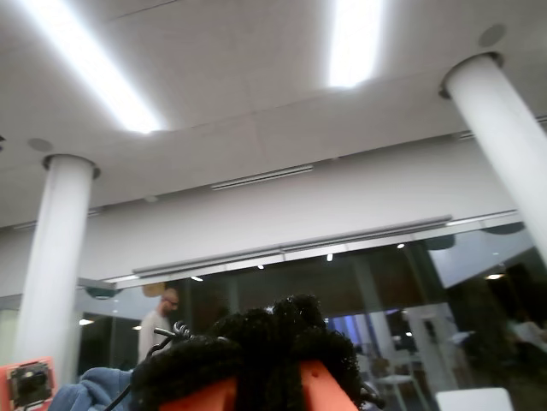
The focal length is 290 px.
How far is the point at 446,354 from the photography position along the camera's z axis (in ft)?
9.151

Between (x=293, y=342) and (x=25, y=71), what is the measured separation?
2446 mm

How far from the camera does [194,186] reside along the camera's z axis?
3269 millimetres

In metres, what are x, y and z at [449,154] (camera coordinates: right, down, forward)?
(2.091, -0.529, 3.042)

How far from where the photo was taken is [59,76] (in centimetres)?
190.0

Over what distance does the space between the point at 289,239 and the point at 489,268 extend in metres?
2.011

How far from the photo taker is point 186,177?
10.171 ft

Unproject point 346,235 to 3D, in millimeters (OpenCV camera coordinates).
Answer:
(1003, 320, 3003)

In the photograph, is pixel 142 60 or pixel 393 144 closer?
pixel 142 60

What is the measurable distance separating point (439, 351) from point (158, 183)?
10.857 ft

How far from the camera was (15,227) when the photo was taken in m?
3.822

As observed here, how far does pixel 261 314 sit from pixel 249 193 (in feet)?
10.684

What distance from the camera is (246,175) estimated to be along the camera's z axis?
3194 mm

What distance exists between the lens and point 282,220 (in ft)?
10.379

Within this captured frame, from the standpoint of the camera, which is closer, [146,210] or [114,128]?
[114,128]

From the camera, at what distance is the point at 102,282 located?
3.214 metres

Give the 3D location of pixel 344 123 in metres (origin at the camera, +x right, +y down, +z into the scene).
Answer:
(0.863, -0.737, 2.633)

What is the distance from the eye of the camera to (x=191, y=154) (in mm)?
2770

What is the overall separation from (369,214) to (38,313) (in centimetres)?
302.3

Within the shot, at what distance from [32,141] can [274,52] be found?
2.092 meters
